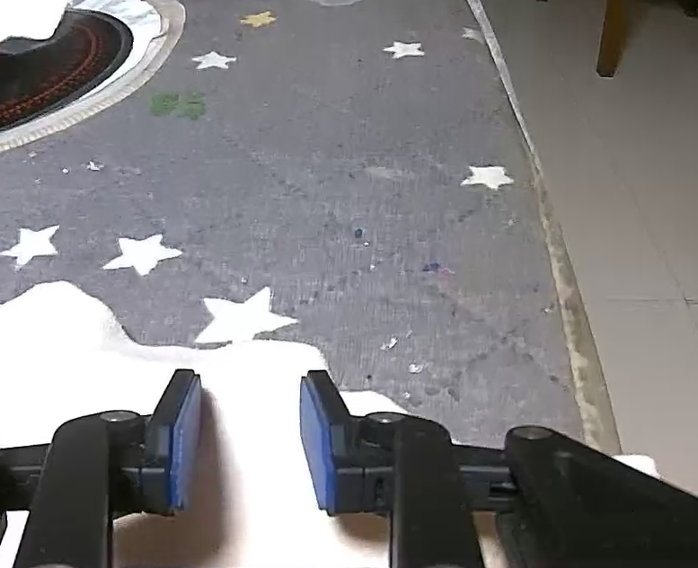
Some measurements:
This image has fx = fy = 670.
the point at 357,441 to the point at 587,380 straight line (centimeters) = 12
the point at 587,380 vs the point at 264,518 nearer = point at 264,518
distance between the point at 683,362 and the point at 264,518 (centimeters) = 115
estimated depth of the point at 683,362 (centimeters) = 110
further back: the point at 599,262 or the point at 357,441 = point at 599,262
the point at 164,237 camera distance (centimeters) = 24
